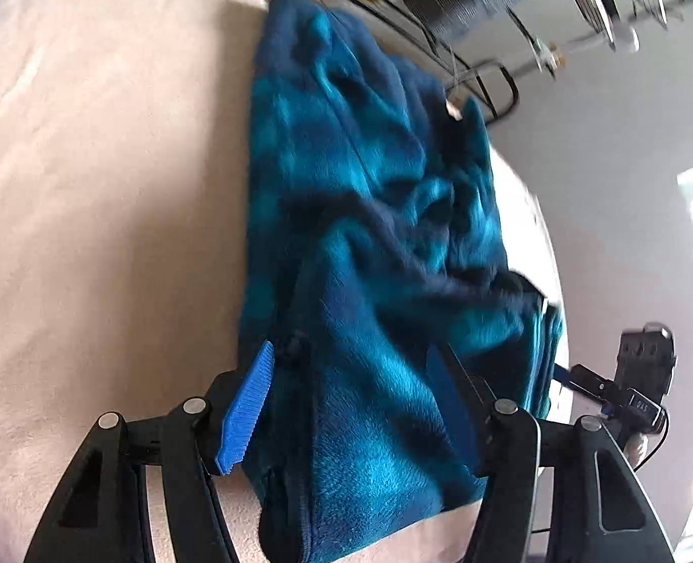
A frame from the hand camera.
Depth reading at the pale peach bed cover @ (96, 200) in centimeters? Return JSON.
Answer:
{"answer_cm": 11.9}
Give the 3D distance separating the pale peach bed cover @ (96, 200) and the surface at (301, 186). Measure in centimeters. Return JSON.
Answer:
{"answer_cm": 11.7}
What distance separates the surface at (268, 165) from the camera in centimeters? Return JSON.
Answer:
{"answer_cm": 16.7}
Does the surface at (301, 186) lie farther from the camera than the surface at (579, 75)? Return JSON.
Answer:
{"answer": false}
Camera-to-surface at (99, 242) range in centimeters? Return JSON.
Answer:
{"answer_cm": 11.9}
